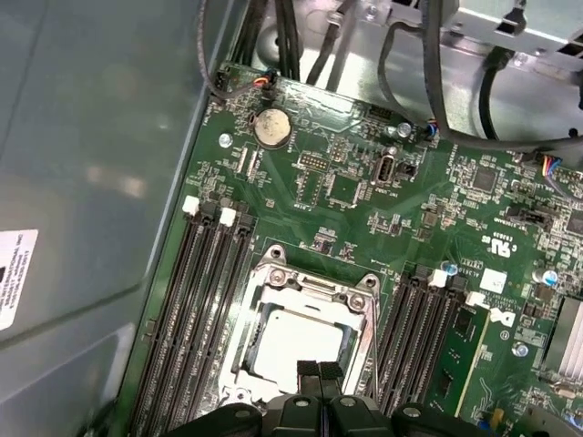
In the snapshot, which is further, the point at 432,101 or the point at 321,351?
the point at 321,351

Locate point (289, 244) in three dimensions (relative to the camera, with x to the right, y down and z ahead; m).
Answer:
(-0.001, 0.012, 0.205)

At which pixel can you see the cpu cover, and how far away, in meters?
(313,284), 0.199 meters

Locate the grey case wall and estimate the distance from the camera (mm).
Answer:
(91, 137), 116 mm

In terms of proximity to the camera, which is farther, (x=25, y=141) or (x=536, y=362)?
(x=536, y=362)

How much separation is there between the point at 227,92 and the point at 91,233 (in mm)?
102

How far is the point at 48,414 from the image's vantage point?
0.15 metres

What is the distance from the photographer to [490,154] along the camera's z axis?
0.20 m

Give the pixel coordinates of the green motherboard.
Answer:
(346,191)

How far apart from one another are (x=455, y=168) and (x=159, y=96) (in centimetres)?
15.9

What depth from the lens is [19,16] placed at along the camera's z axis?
0.257 feet

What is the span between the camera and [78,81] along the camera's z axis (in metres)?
0.10

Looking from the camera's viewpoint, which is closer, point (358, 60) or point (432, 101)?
point (432, 101)

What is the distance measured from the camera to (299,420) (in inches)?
3.81

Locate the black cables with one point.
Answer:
(437, 100)

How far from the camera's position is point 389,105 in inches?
8.48

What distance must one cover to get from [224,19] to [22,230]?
0.15m

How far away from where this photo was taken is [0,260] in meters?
0.09

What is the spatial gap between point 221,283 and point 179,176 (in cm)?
6.5

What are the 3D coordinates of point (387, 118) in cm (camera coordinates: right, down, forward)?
(5.3, -5.8, 19.9)

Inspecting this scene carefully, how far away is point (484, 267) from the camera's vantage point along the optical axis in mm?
203
